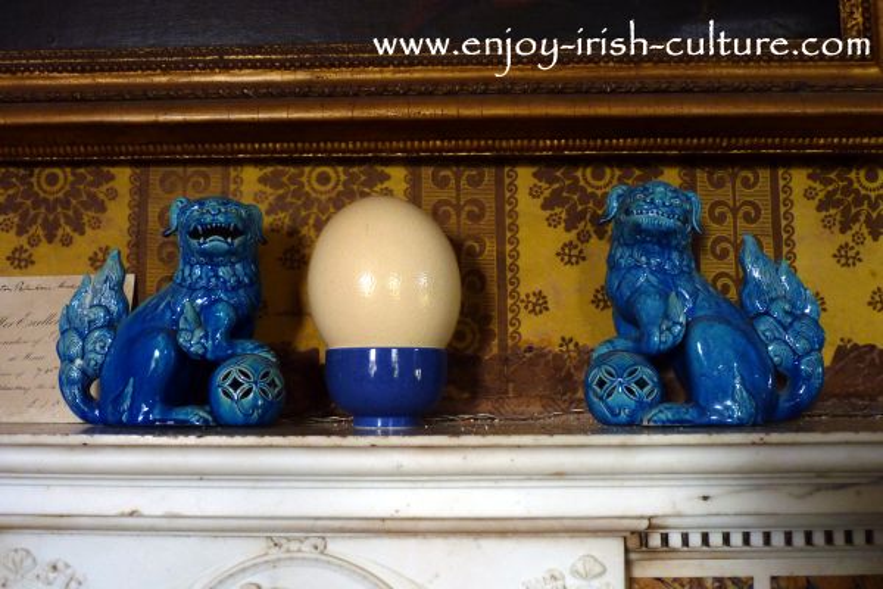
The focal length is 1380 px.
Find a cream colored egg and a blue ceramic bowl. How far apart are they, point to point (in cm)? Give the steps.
Cream colored egg: pixel (383, 277), depth ≈ 115.1 cm
Blue ceramic bowl: pixel (386, 383), depth ≈ 115.4 cm
Difference in the image plane ≈ 8.8 cm
Depth difference = 115.4 − 115.1 = 0.3 cm
Total distance = √(difference in the image plane² + depth difference²) = √(8.8² + 0.3²) = 8.8 cm
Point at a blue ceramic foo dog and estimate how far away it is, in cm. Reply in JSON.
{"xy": [698, 326], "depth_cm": 118.6}
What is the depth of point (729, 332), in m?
1.175
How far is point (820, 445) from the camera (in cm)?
104.3
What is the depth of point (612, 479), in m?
1.054
